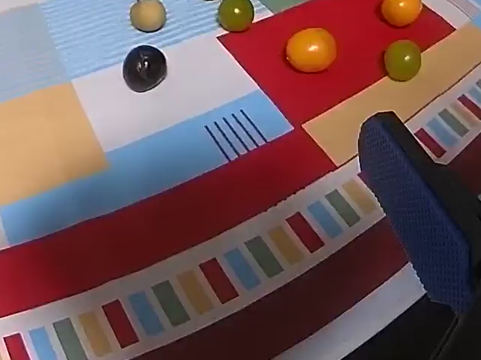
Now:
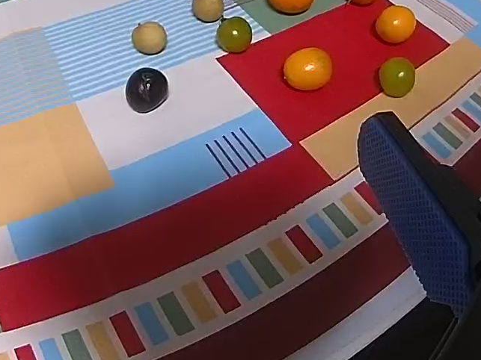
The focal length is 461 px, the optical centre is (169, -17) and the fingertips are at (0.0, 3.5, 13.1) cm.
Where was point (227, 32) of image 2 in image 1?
[228, 10]
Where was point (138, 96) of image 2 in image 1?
[136, 74]
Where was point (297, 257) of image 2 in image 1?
[298, 246]
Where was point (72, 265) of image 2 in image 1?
[64, 250]
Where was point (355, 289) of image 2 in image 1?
[355, 282]
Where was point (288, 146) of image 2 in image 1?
[290, 130]
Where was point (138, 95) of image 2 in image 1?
[135, 74]
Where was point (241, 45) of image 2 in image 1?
[242, 24]
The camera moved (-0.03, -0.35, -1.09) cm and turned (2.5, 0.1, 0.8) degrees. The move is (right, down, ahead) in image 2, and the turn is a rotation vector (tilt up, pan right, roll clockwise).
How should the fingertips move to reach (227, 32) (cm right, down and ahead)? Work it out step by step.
Same point in image 1: (228, 10)
Lens distortion: small
With the camera's turn undone = (228, 10) rotated by (-2.5, -0.1, -0.8) degrees = (228, 29)
Disparity in y = 29 - 32 = -3 px, too small to triangulate
Depth by eye: about 35.6 cm
Right of the camera = (x - centre x) * depth / focal length = (227 - 169) * 35.6 / 461 = 4.5 cm
Down from the camera = (y - centre y) * depth / focal length = (32 - (-17)) * 35.6 / 461 = 3.8 cm
Offset = (right, down, depth) - fingertips = (4.5, 3.8, 35.6) - (0.0, 3.5, 13.1) = (4.5, 0.3, 22.5) cm
Between the fingers? no
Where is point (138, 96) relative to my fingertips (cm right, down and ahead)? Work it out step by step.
Same point in image 1: (136, 74)
Lens distortion: small
With the camera's turn undone = (136, 74) rotated by (-2.5, -0.1, -0.8) degrees = (136, 96)
Disparity in x = 136 - 138 = -2 px, too small to triangulate
Depth by eye: about 30.6 cm
Right of the camera: about -2.1 cm
Down from the camera: about 7.7 cm
Offset = (right, down, depth) - fingertips = (-2.1, 7.7, 30.6) - (0.0, 3.5, 13.1) = (-2.1, 4.2, 17.5) cm
Between the fingers? no
